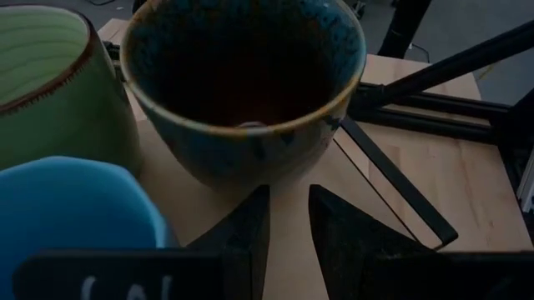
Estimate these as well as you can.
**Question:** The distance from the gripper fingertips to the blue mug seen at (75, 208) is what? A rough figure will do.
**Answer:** about 9 centimeters

